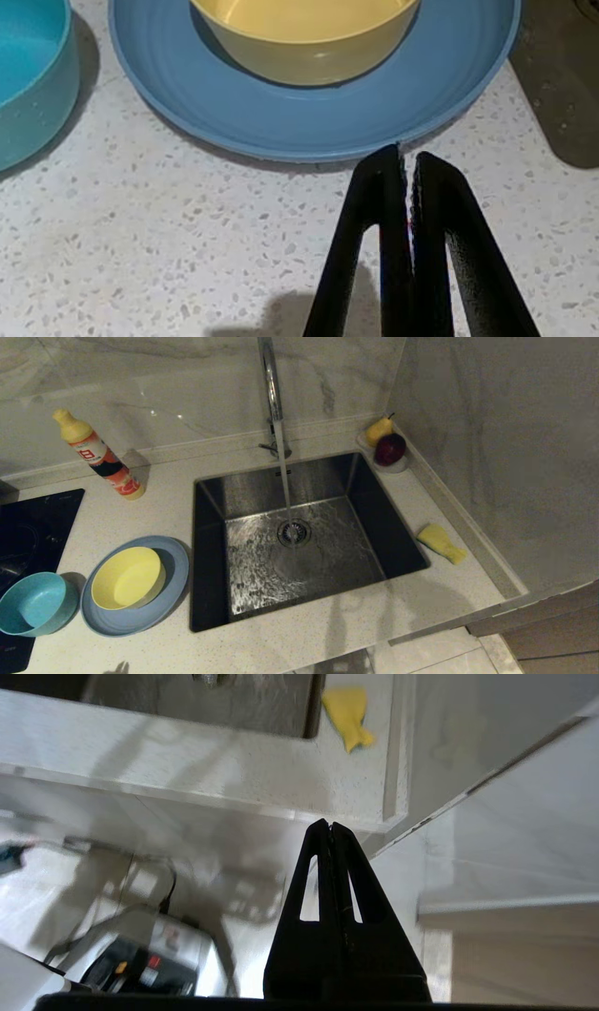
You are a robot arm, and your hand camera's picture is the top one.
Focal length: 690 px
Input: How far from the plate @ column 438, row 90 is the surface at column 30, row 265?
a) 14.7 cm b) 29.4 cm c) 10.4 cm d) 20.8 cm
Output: d)
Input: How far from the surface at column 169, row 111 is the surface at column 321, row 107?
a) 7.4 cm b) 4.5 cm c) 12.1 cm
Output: a)
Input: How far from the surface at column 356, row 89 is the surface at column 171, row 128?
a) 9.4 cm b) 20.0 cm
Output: a)
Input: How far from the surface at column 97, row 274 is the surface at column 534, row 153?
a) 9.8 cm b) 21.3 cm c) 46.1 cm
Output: b)
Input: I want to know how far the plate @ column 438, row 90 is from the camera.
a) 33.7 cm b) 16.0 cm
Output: a)
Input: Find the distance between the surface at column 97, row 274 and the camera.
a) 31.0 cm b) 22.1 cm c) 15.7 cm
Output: a)
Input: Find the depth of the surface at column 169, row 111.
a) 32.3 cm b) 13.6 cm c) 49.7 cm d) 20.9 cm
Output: a)
